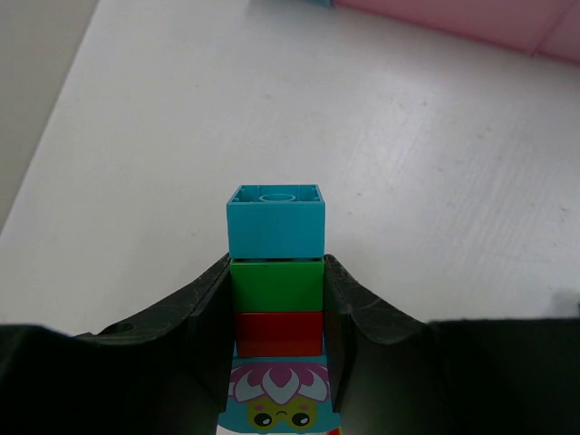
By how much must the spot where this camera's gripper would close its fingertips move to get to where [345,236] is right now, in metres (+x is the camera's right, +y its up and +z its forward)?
(0.045, 0.006, 0.113)

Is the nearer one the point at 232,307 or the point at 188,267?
the point at 232,307

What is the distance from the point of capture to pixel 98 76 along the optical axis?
334mm

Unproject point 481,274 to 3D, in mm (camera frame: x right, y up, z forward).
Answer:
(127, -35, 237)

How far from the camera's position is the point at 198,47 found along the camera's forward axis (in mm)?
308

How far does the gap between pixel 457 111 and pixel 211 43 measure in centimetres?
20.9

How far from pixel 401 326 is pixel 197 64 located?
302 mm

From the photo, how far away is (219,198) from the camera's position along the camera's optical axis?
29.1 centimetres

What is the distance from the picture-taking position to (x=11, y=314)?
337mm

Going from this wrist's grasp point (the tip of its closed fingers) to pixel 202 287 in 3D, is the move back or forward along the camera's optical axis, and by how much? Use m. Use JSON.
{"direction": "back", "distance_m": 0.046}

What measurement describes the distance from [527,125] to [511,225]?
0.069m

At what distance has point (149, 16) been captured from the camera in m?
0.324

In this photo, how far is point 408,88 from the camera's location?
0.259 metres

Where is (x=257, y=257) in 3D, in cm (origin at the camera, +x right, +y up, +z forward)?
(-1.2, -1.2, 12.4)

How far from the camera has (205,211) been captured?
0.293 meters

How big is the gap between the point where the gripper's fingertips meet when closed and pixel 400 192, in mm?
140

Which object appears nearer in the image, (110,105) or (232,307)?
(232,307)

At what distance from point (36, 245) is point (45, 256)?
16mm

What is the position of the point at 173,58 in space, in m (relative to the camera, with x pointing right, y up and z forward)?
(-0.106, 0.146, 0.313)

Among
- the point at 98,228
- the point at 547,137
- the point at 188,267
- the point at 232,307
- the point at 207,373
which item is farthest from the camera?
the point at 98,228

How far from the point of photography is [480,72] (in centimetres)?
24.7

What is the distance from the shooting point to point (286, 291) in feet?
0.411

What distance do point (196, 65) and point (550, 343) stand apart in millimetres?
330

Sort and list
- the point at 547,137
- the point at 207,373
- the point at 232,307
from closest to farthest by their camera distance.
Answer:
the point at 207,373
the point at 232,307
the point at 547,137

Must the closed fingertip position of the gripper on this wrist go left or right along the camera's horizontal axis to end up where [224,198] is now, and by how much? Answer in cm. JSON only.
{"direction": "left", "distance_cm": 5.0}

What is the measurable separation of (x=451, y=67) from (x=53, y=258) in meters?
0.377

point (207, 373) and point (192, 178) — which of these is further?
point (192, 178)
